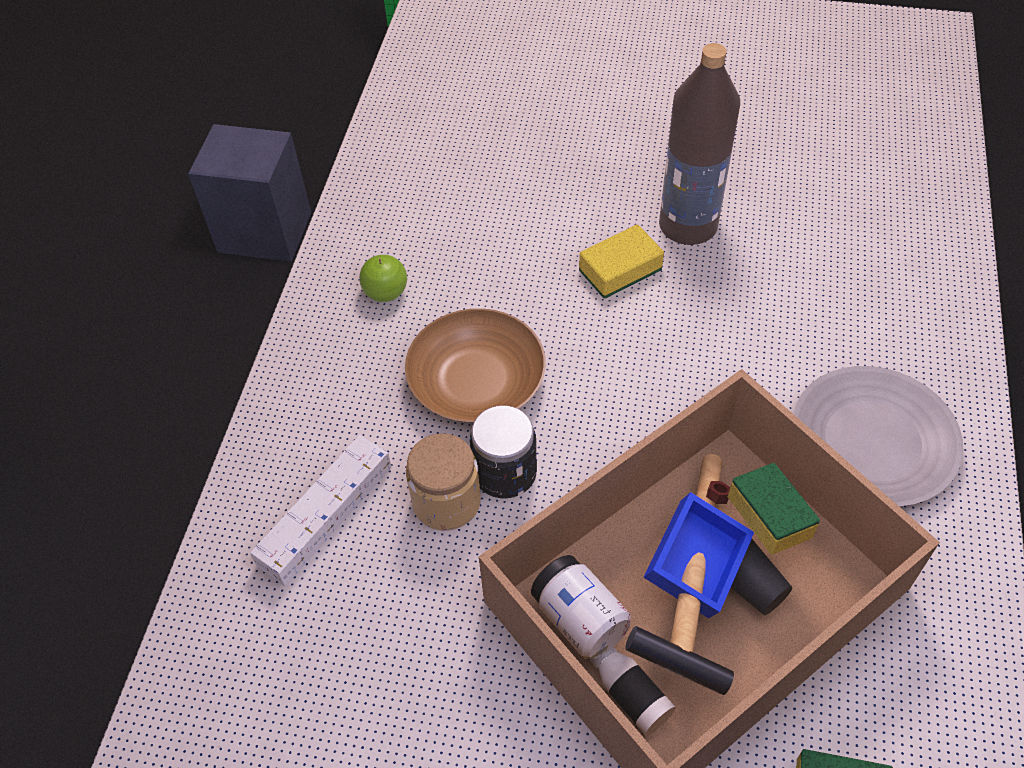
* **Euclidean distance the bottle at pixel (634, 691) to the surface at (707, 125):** 0.7 m
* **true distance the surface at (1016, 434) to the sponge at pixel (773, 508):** 1.3 m
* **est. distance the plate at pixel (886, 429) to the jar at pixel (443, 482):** 0.6 m
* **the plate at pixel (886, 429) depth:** 1.4 m
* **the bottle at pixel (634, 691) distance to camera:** 1.2 m
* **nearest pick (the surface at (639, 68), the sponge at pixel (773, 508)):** The sponge at pixel (773, 508)
